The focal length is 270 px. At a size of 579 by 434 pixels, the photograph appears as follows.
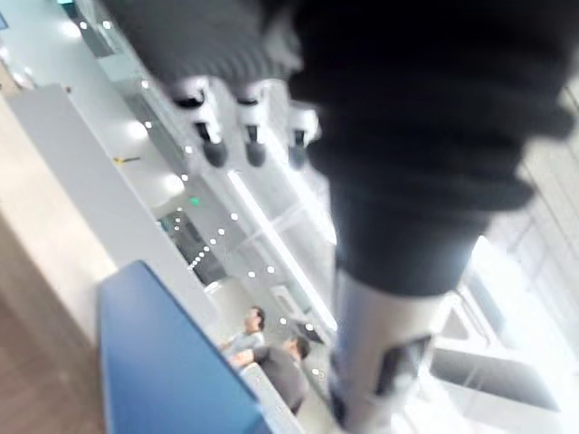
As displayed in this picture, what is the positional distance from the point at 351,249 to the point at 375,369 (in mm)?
42

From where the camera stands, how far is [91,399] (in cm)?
10.1

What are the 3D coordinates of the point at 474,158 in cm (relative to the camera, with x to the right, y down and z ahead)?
(3.1, -1.1, 4.9)

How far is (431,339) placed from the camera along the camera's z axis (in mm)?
74

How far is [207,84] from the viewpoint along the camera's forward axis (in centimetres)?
10.5

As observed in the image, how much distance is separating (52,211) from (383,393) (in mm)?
256

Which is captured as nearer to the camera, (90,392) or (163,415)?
(163,415)

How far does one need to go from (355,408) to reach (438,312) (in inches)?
1.86

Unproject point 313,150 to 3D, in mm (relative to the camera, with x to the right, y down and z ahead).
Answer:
(4, -16, 60)

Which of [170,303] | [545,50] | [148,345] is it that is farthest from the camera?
[170,303]

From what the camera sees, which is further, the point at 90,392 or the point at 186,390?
the point at 90,392

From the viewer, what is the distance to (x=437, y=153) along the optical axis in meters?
0.05

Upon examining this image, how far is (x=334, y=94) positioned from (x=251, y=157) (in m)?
0.12

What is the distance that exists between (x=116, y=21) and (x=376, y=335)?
10.3 centimetres

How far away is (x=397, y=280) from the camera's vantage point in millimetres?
64

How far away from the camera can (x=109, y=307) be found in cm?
12.8

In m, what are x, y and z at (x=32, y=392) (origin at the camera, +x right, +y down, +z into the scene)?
(-0.097, 0.063, 0.098)

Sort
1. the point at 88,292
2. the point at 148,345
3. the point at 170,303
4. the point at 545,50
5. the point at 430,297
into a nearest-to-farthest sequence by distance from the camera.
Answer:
the point at 545,50
the point at 430,297
the point at 148,345
the point at 170,303
the point at 88,292

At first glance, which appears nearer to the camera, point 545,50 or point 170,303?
point 545,50

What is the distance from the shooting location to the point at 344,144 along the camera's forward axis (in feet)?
0.17

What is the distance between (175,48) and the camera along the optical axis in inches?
2.81

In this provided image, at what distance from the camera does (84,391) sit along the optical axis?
0.332 feet

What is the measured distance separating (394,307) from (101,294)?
159 mm
